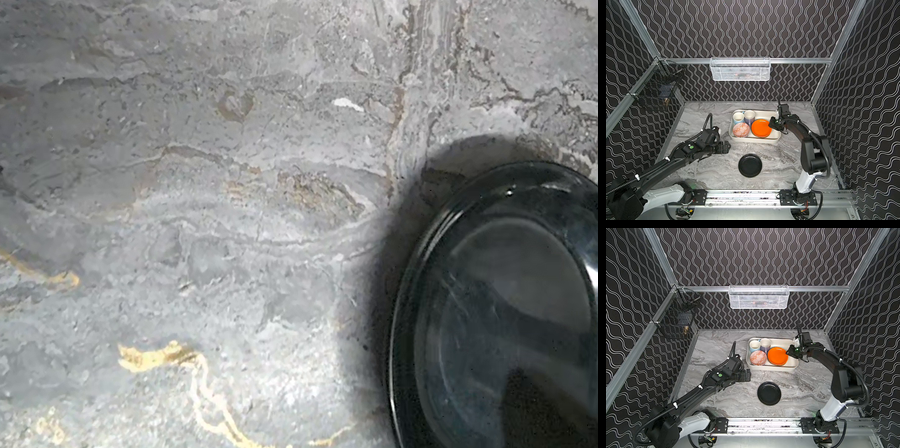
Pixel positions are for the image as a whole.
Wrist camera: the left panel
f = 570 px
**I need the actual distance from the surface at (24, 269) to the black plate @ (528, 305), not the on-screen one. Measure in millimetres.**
Approx. 217 mm.

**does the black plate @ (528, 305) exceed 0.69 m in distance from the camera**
Nope.

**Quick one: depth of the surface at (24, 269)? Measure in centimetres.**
Approx. 19.5 cm.

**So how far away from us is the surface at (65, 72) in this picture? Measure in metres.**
Approx. 0.191 m.

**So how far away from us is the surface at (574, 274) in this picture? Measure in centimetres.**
Approx. 29.3 cm.

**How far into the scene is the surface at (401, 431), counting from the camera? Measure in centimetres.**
Approx. 25.1 cm.

